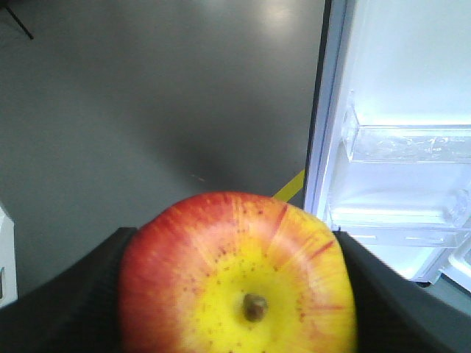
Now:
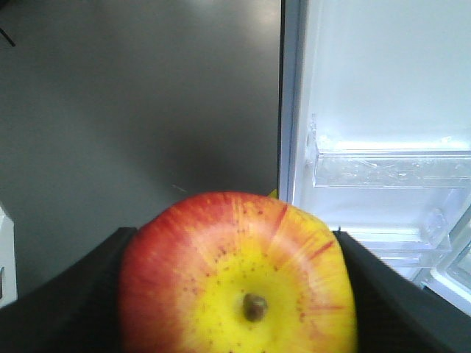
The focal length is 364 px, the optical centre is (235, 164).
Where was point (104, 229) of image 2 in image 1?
[125, 216]
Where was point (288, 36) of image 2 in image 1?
[334, 13]
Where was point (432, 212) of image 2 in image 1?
[457, 194]
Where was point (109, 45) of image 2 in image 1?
[124, 39]
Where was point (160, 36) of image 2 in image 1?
[175, 31]
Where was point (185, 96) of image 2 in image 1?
[201, 89]
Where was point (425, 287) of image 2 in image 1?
[441, 275]
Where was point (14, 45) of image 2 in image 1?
[32, 38]
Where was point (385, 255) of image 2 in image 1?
[409, 234]
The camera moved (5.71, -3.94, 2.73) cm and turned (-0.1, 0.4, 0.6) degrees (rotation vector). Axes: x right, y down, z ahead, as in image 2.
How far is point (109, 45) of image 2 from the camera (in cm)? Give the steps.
In image 1: (124, 39)
Lens distortion: small
Without the rotation = (124, 39) rotated by (0.1, -0.4, -0.6) degrees = (120, 39)
Parallax in x = 120 - 109 = 11 px
Pixels from centre = 120 - 235 = -115 px
Depth = (focal length * move right - pixels from centre * move ahead) / parallax = (364 * 5.71 - (-115) * 2.73) / 11 = (2078.44 - (-313.95)) / 11 = 2392.39 / 11 = 217.5 cm
